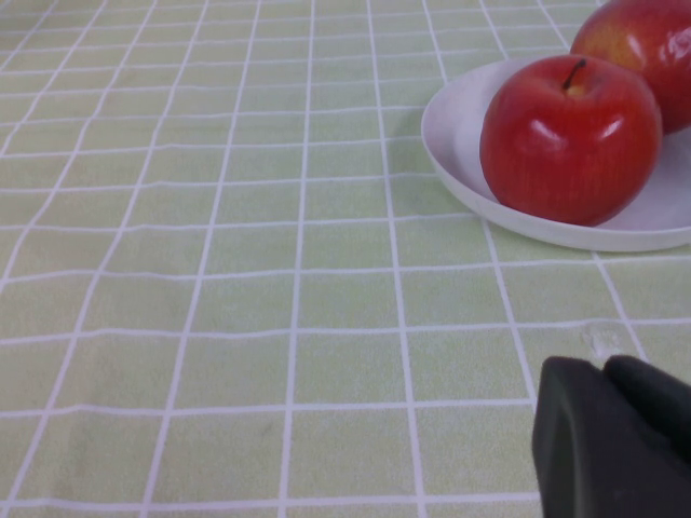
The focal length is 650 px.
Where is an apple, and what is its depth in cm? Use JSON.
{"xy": [572, 134], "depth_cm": 28.2}
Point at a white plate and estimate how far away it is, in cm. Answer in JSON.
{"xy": [655, 221], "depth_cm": 32.8}
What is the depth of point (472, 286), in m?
0.306
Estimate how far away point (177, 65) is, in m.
0.503
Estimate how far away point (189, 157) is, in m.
0.404
